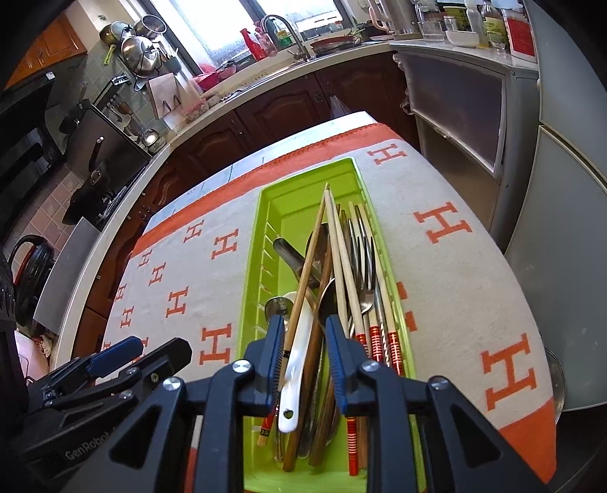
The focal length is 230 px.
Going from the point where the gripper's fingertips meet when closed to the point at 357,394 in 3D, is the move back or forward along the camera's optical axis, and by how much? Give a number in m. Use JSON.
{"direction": "back", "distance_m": 0.065}

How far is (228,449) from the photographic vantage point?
42 millimetres

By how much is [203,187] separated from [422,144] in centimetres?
96.7

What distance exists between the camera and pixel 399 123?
0.871 metres

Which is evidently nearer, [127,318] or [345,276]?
[345,276]

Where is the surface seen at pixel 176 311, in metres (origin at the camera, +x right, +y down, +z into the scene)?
(-0.180, 0.070, 0.286)

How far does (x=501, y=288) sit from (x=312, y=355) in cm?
16.5

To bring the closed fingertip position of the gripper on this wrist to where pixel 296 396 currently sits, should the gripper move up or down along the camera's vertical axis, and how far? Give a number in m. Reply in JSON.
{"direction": "down", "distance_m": 0.053}

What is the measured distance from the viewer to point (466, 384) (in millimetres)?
116

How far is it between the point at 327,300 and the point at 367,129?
0.336 metres

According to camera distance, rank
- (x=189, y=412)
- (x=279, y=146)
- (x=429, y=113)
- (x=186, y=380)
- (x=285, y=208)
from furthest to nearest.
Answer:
1. (x=429, y=113)
2. (x=279, y=146)
3. (x=285, y=208)
4. (x=186, y=380)
5. (x=189, y=412)

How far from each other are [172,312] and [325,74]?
96.7 centimetres

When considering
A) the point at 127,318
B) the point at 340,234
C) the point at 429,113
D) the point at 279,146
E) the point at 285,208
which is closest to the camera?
the point at 340,234

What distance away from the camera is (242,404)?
64mm

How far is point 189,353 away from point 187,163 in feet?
3.580

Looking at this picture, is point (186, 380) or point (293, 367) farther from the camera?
point (186, 380)

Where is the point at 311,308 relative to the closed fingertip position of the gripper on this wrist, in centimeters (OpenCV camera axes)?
(0.5, 0.0, 5.1)

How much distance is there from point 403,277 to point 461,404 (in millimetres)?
146

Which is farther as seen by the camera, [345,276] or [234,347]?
[234,347]

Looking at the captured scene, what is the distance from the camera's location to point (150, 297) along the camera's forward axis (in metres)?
0.339

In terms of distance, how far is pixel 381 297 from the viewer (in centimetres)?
16.8

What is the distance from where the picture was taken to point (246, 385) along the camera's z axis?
2.83 inches

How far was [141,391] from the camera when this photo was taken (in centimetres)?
7.6

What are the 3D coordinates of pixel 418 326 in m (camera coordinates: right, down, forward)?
(0.087, 0.050, 0.158)

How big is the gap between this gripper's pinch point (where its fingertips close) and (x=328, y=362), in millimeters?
60

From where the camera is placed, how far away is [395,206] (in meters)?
0.234

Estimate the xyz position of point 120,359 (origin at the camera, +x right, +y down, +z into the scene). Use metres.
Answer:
(-0.152, 0.081, 0.134)
